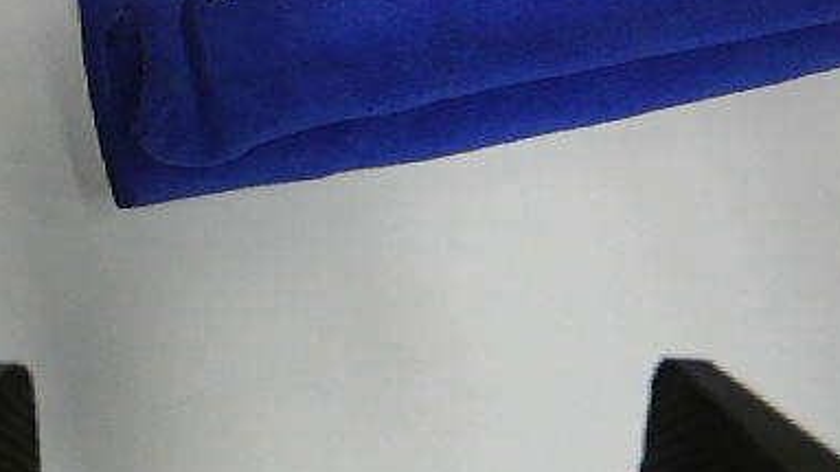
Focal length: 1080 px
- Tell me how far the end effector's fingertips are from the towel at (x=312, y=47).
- 10.9 inches
